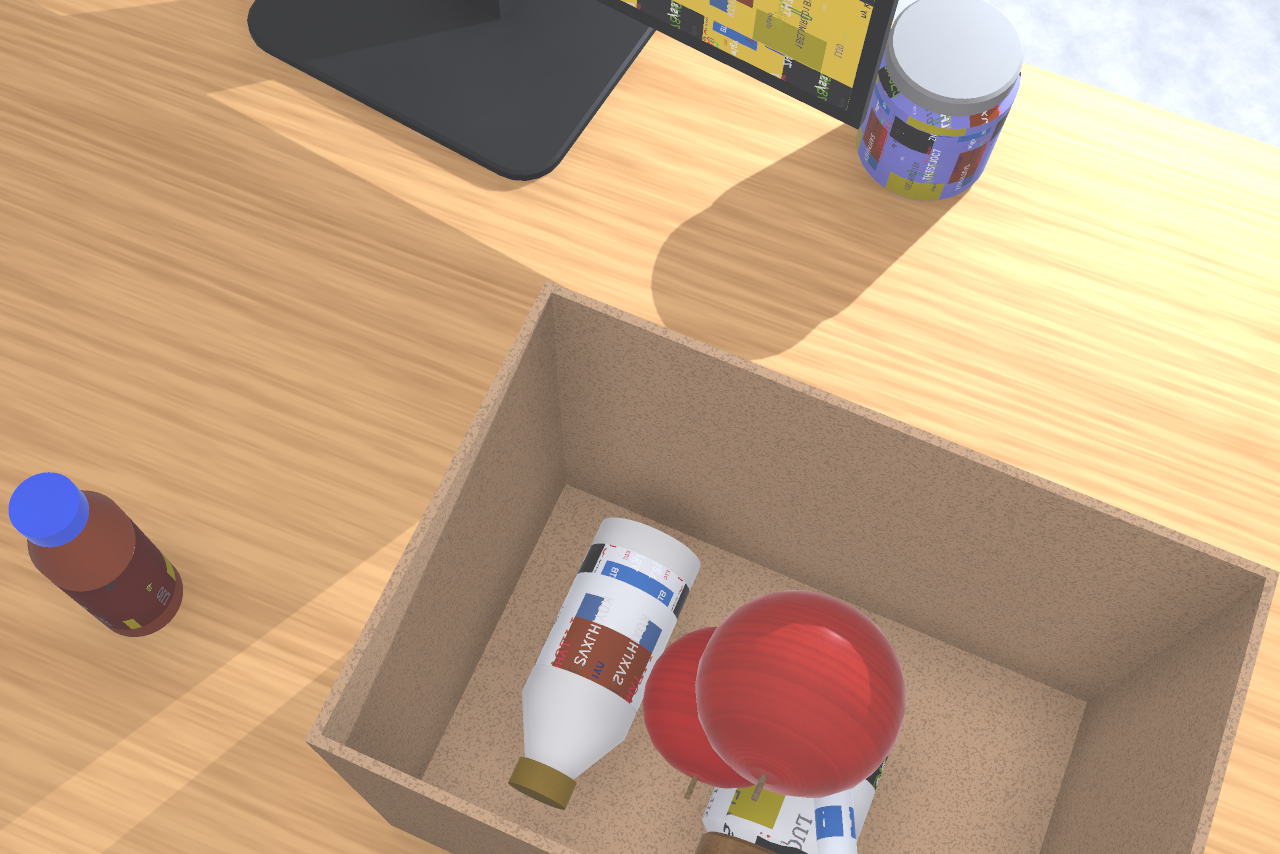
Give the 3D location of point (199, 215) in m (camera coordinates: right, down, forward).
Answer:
(-0.256, -0.123, 0.838)

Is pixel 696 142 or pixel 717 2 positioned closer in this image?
pixel 717 2

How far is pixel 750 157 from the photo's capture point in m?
0.862

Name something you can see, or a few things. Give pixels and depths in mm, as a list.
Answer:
- jar (940, 97): 763 mm

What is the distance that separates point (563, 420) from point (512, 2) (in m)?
0.325

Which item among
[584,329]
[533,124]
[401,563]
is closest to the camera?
[401,563]

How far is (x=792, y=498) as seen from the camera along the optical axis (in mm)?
660

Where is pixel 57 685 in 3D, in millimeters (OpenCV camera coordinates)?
(-295, 131, 730)

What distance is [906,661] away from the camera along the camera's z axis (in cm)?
74.1

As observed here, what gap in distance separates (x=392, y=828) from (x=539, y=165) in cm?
38.1

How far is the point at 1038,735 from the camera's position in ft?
2.389

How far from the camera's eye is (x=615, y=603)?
0.693 meters

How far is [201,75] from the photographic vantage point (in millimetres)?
876

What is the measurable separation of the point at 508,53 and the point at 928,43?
256 millimetres

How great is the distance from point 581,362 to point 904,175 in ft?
0.963

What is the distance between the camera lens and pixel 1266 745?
73.2 centimetres

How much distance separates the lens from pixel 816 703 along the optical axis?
0.529 m

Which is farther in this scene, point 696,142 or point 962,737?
point 696,142
